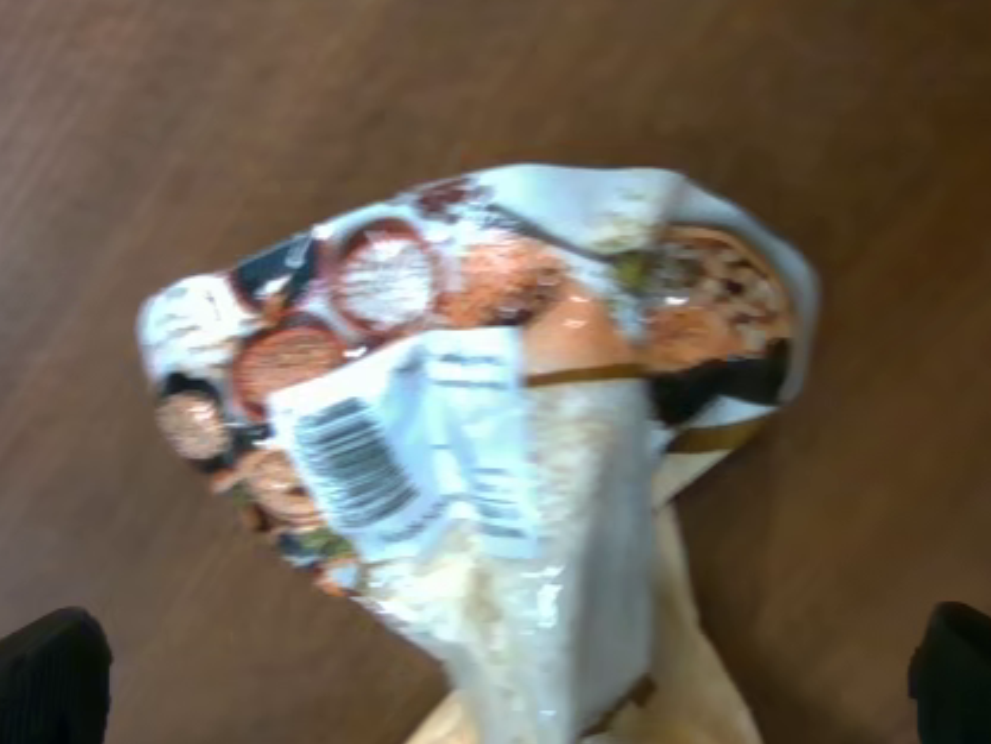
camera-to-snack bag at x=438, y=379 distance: 130 millimeters
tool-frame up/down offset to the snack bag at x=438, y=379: up 15 millimeters
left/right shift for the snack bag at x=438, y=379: left 16 millimeters
